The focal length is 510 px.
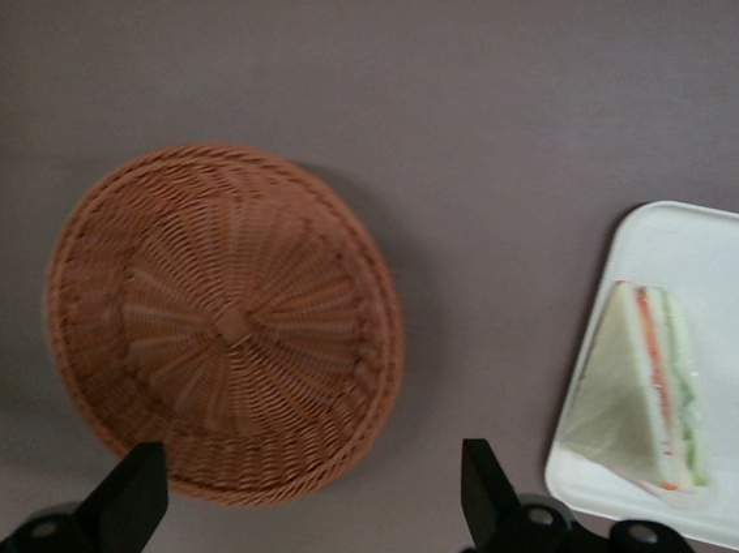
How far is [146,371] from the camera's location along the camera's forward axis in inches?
17.99

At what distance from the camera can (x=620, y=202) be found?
14.89 inches

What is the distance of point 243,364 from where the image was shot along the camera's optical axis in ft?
1.43

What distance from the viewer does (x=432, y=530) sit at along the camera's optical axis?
46.1cm

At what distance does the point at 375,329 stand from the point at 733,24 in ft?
1.08

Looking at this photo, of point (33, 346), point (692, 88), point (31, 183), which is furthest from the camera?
point (33, 346)

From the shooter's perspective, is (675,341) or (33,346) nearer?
(675,341)

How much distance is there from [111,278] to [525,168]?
0.35 meters

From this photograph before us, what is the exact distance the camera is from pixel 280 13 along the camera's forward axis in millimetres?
390

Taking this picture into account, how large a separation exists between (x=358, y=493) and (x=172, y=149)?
1.100 ft

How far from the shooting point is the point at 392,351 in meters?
0.37

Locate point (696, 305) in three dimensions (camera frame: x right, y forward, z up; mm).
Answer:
(252, 383, -23)

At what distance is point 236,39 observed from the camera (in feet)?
1.31

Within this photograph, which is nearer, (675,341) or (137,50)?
(675,341)

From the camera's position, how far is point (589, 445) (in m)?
0.38

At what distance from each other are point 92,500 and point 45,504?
1.735ft

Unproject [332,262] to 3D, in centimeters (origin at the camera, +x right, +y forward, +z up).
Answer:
(-3.0, 41.2, 1.1)

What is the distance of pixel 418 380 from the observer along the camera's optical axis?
433 millimetres

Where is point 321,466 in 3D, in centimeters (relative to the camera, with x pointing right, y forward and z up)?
(-3.8, 40.1, -15.1)

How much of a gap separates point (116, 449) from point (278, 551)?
18.6cm

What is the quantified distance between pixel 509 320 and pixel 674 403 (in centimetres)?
12.9

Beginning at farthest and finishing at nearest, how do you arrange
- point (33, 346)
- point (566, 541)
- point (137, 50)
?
point (33, 346) > point (137, 50) > point (566, 541)

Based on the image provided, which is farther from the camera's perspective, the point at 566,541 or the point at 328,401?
the point at 328,401
